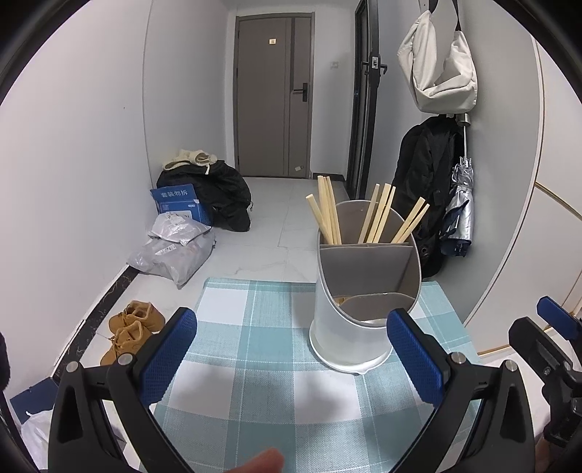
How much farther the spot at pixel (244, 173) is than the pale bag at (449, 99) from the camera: 219.7 centimetres.
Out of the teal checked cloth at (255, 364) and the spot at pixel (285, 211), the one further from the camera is the spot at pixel (285, 211).
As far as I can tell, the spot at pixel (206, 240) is 113.2 centimetres from the camera.
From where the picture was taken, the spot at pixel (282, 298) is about 35.3 centimetres away.
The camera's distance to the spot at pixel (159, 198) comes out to 109.8 centimetres.
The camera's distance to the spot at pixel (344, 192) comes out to 208.5 centimetres.
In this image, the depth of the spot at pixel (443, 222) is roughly 41.1 centimetres.
